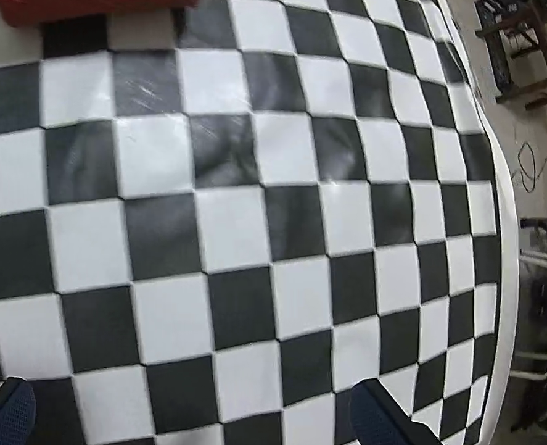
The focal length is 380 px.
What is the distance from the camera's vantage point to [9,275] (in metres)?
0.159

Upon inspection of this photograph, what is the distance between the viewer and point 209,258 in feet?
0.669

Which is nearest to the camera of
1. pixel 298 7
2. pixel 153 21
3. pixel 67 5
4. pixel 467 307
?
pixel 67 5

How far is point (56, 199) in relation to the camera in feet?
0.565

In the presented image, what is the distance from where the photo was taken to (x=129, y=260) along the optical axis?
0.610 ft

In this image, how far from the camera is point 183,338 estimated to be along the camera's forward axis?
7.66 inches

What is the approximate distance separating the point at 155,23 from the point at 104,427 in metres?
0.238

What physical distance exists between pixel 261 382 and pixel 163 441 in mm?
67

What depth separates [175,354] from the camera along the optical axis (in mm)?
192

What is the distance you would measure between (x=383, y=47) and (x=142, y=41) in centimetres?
18.4

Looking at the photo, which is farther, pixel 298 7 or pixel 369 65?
pixel 369 65

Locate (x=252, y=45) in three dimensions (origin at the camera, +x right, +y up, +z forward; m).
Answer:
(-0.008, 0.114, 0.226)

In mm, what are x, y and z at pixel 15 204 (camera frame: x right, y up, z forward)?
(-130, 13, 163)

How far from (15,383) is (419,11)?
398 mm

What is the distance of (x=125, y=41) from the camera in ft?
0.633

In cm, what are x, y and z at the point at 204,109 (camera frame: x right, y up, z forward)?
(-3.7, 6.5, 20.9)

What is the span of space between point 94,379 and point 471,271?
300 millimetres

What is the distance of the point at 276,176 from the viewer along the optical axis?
22.5 centimetres

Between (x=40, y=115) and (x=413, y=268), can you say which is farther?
(x=413, y=268)

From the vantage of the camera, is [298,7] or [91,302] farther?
[298,7]

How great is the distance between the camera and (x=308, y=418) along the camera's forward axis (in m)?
0.224

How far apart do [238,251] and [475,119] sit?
261 mm

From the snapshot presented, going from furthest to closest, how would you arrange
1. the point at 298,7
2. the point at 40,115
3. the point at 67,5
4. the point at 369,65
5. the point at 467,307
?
the point at 467,307, the point at 369,65, the point at 298,7, the point at 40,115, the point at 67,5
